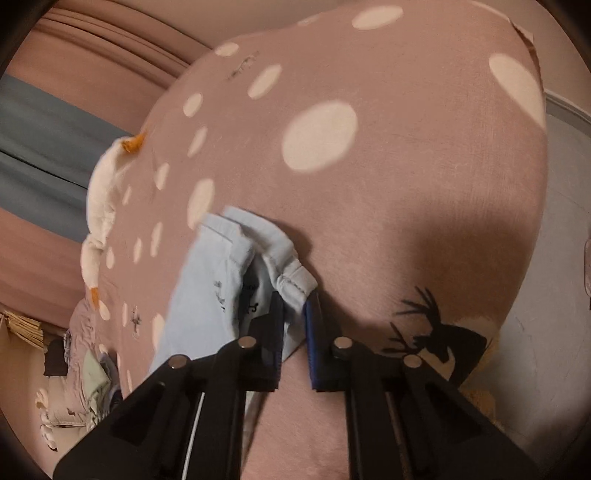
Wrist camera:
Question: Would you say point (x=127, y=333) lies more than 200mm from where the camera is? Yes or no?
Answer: Yes

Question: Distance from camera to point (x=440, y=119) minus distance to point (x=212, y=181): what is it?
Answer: -161mm

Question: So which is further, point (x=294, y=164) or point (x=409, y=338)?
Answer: Point (x=294, y=164)

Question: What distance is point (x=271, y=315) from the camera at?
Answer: 98mm

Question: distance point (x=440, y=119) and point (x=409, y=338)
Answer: 127mm

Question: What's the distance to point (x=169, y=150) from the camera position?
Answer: 479mm

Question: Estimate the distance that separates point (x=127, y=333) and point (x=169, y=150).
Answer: 489mm

